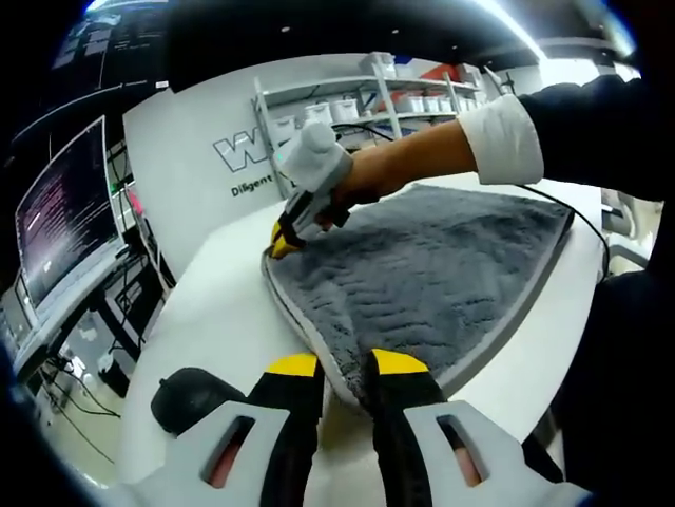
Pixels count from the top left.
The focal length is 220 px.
### From this vantage point, how far off is pixel (187, 216)? Use m. Answer in JSON.
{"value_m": 2.16}

### I'm trying to figure out if pixel (207, 318) or pixel (290, 125) is closer to the camera. Which? Answer in JSON.
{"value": "pixel (207, 318)"}

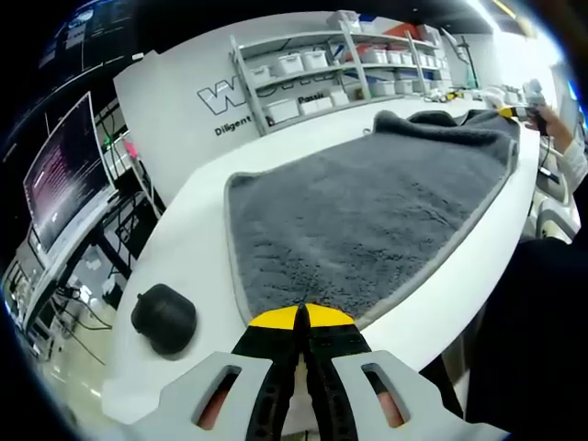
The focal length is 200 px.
### From this vantage point, how far off is pixel (161, 207)? Use m. Answer in JSON.
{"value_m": 2.25}

### I'm trying to figure out if pixel (197, 161) or pixel (373, 169) is closer to the camera. Which? Answer in JSON.
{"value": "pixel (373, 169)"}

